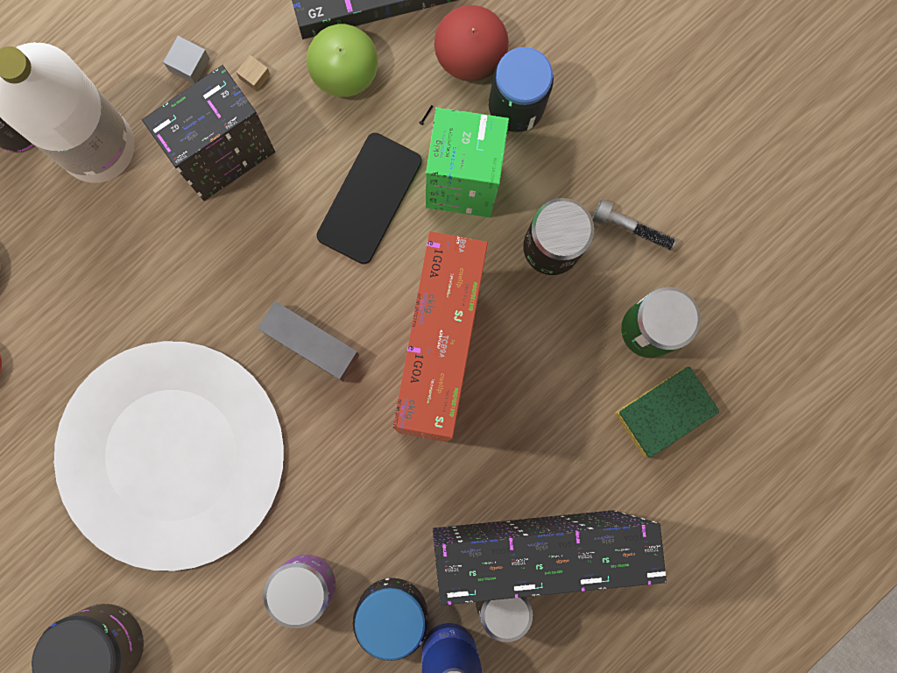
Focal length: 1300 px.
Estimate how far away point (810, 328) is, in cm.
147.5
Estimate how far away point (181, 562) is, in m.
1.424
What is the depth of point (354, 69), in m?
1.424
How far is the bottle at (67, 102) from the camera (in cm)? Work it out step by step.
True span: about 8.5 cm
Endpoints: (34, 144), (87, 78)
Span in the image = sqrt((87 - 34)^2 + (144 - 78)^2) = 85 px
Distance from the camera = focal length * true span / span in the image = 1300 * 8.5 / 85 = 130.0 cm
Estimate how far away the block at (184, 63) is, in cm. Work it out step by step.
True span: about 4.0 cm
Endpoints: (178, 76), (194, 45)
Span in the image = sqrt((194 - 178)^2 + (76 - 45)^2) = 35 px
Distance from the camera = focal length * true span / span in the image = 1300 * 4.0 / 35 = 148.6 cm
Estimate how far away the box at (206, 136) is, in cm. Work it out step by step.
True span: about 9.9 cm
Endpoints: (171, 161), (252, 106)
Span in the image = sqrt((252 - 171)^2 + (161 - 106)^2) = 98 px
Distance from the camera = focal length * true span / span in the image = 1300 * 9.9 / 98 = 131.3 cm
